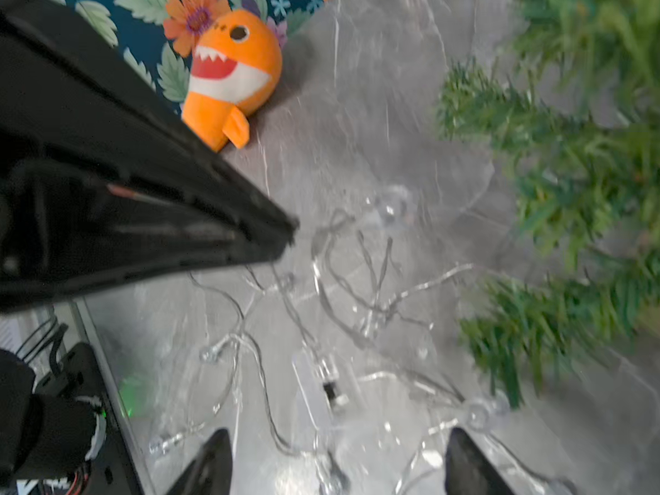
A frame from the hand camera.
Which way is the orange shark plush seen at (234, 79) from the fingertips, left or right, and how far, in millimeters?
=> From here, 114 mm to the left.
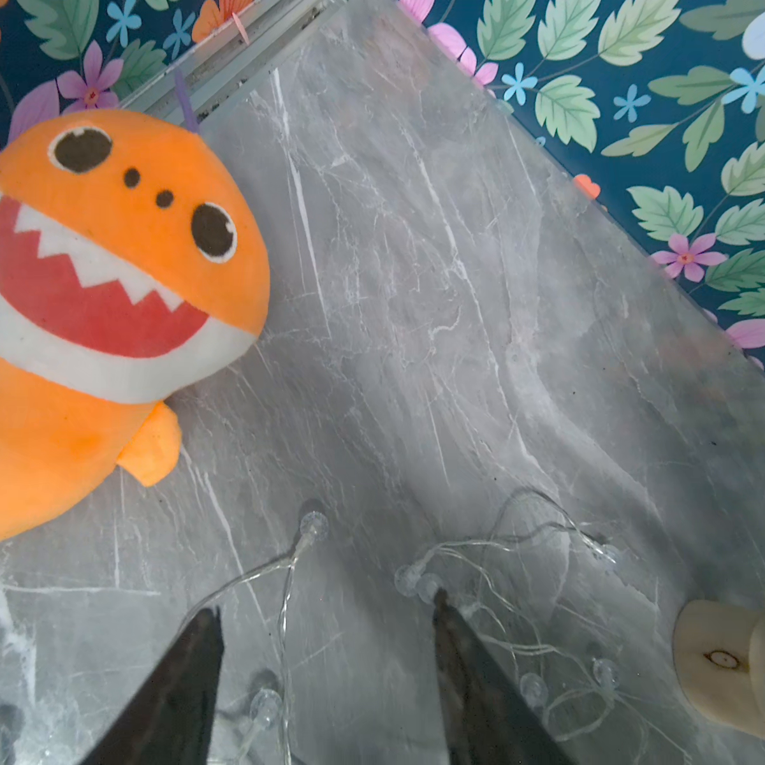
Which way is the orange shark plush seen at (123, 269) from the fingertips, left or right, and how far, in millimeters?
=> From here, 79 mm to the left.
